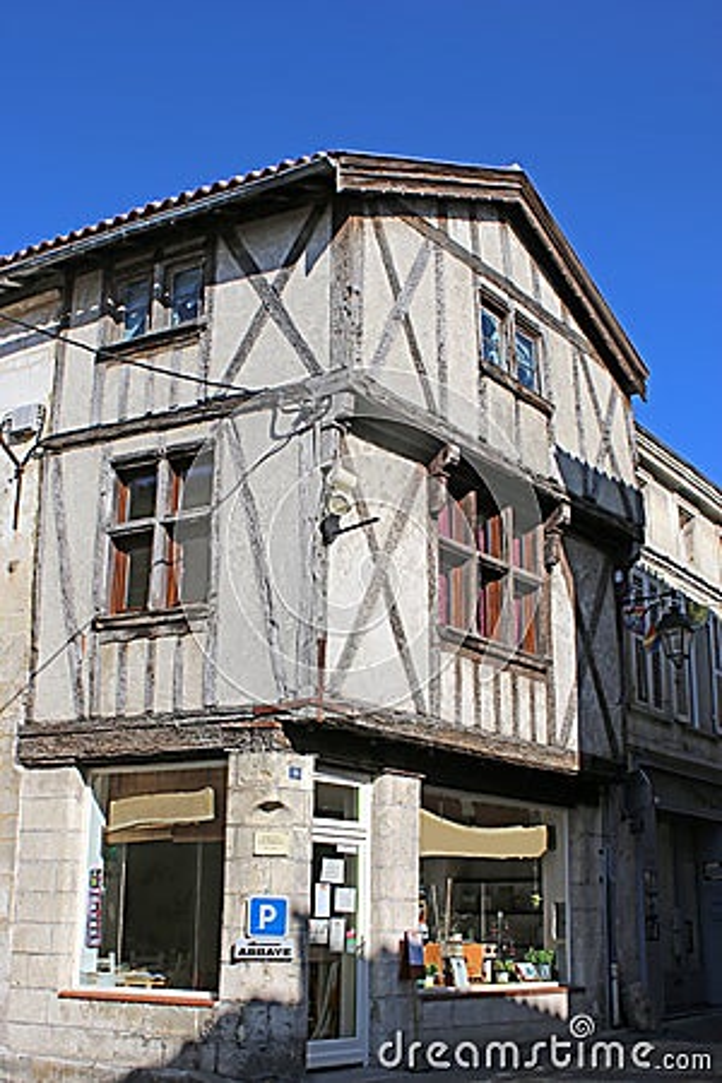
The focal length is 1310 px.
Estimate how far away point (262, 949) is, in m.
8.305
